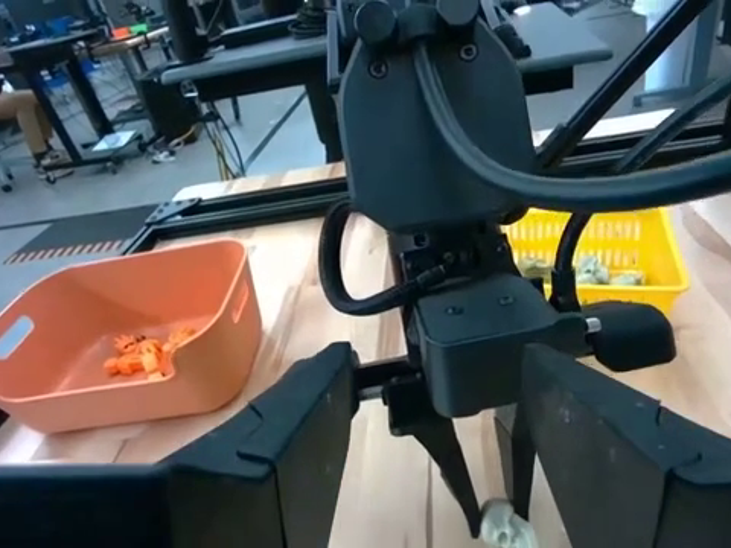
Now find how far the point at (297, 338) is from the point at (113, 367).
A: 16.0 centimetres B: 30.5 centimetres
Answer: A: 16.0 centimetres
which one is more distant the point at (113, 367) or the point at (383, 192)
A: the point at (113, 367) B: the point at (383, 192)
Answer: A: the point at (113, 367)
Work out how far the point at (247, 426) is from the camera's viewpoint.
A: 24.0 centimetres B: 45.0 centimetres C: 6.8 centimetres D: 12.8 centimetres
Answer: C: 6.8 centimetres
